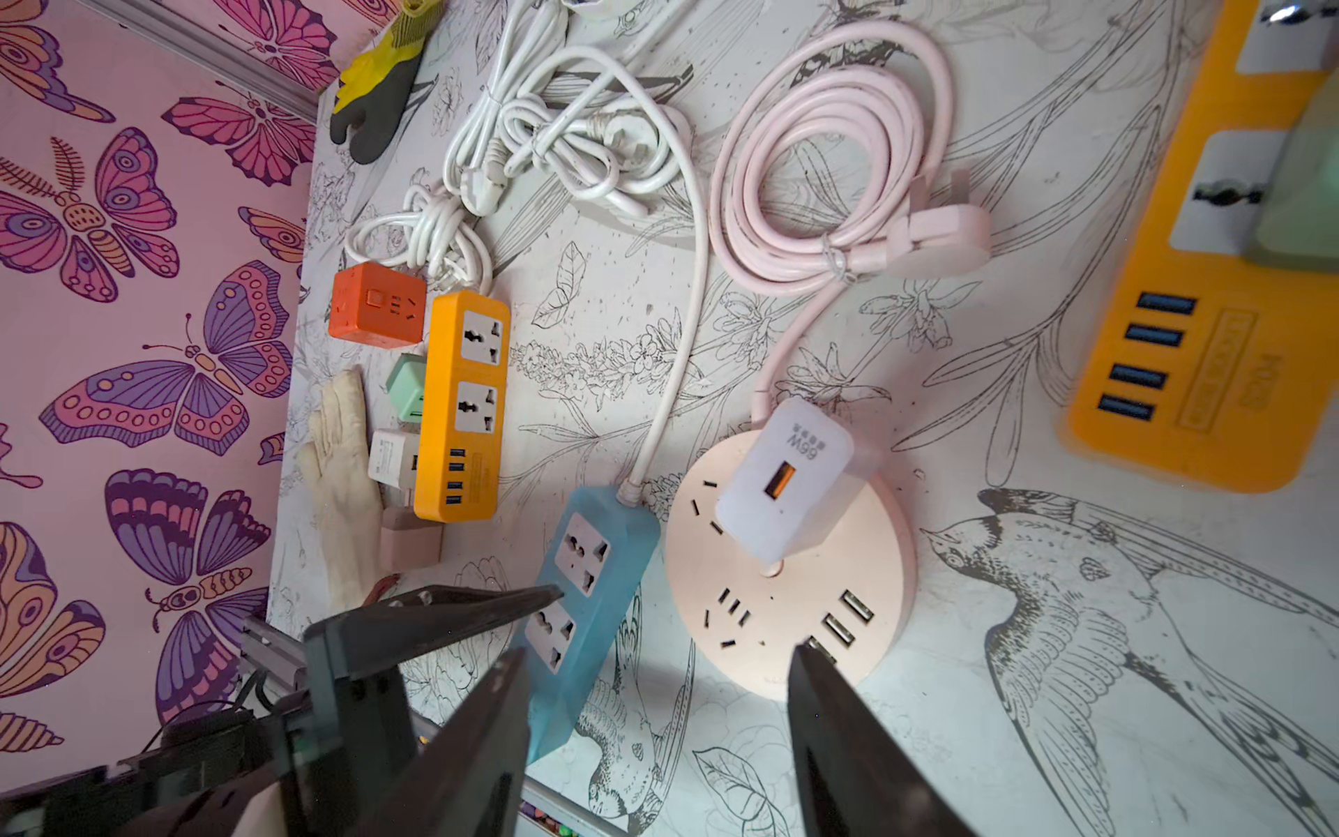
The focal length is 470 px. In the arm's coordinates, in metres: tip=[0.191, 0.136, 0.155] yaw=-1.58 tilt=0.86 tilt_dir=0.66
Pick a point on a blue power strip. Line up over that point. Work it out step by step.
Blue power strip: at (597, 559)
Where the gripper would land: (833, 588)
Gap right in the picture ≈ -0.127 m
Gap up in the picture ≈ 0.002 m
Picture right, in the arm's axes = (cos(yaw), sin(yaw)) = (cos(-1.58), sin(-1.58)) = (-0.009, -1.000)
Picture up, in the arm's axes = (-sin(yaw), cos(yaw)) = (1.000, -0.009)
Move = gap right * picture right + gap up * picture up = -0.127 * (-0.009, -1.000) + 0.002 * (1.000, -0.009) = (0.003, 0.127) m
Goal = tip + move = (0.191, 0.136) + (0.003, 0.127) = (0.194, 0.263) m
Length of the move = sqrt(0.003^2 + 0.127^2) = 0.127 m
Already lined up (within 0.02 m)? 0.127 >= 0.02, so no
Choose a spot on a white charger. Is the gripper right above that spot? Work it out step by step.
White charger: at (806, 469)
Where the gripper would land: (833, 588)
Gap right in the picture ≈ 0.009 m, after correcting for the viewing angle (in raw pixels, the point is left of the landing spot)
Gap up in the picture ≈ 0.043 m
Picture right, in the arm's axes = (cos(yaw), sin(yaw)) = (cos(-1.58), sin(-1.58)) = (-0.009, -1.000)
Picture up, in the arm's axes = (-sin(yaw), cos(yaw)) = (1.000, -0.009)
Move = gap right * picture right + gap up * picture up = 0.009 * (-0.009, -1.000) + 0.043 * (1.000, -0.009) = (0.043, -0.009) m
Goal = tip + move = (0.191, 0.136) + (0.043, -0.009) = (0.234, 0.127) m
Length of the move = sqrt(0.043^2 + (-0.009)^2) = 0.044 m
Lined up (within 0.02 m)? 0.044 >= 0.02, so no
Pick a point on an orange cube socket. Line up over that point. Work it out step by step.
Orange cube socket: at (379, 303)
Where the gripper would land: (833, 588)
Gap right in the picture ≈ -0.383 m
Gap up in the picture ≈ 0.194 m
Picture right, in the arm's axes = (cos(yaw), sin(yaw)) = (cos(-1.58), sin(-1.58)) = (-0.009, -1.000)
Picture up, in the arm's axes = (-sin(yaw), cos(yaw)) = (1.000, -0.009)
Move = gap right * picture right + gap up * picture up = -0.383 * (-0.009, -1.000) + 0.194 * (1.000, -0.009) = (0.197, 0.381) m
Goal = tip + move = (0.191, 0.136) + (0.197, 0.381) = (0.388, 0.517) m
Length of the move = sqrt(0.197^2 + 0.381^2) = 0.429 m
Already lined up (within 0.02 m)? 0.429 >= 0.02, so no
